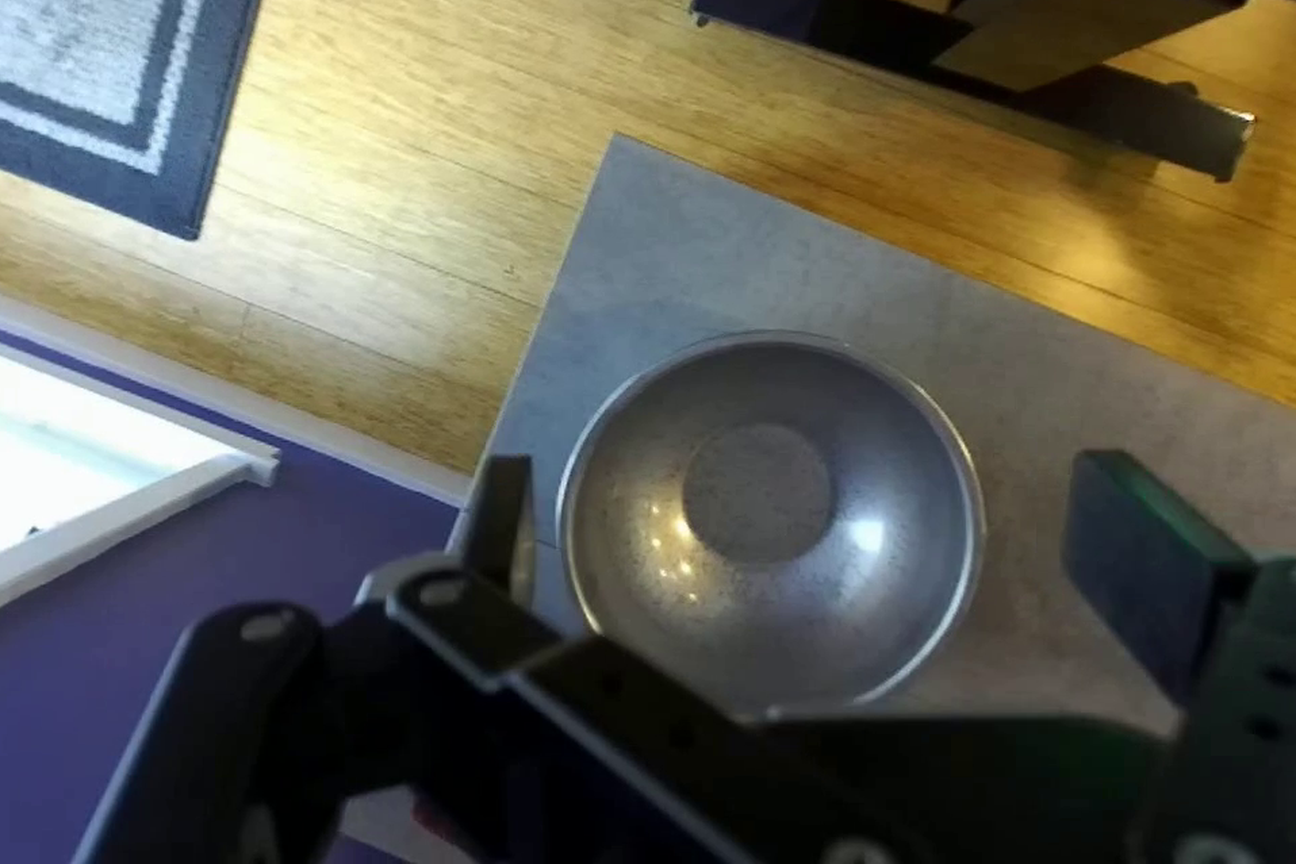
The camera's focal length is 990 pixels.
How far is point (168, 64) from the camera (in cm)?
136.9
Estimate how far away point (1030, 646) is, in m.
0.53
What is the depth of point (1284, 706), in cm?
8.8
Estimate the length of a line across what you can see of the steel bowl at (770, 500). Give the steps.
Real span ≈ 19.5 cm
Edges: (599, 412), (951, 625)
Span in pixels = √((951 − 599)² + (625 − 412)²) = 411 px
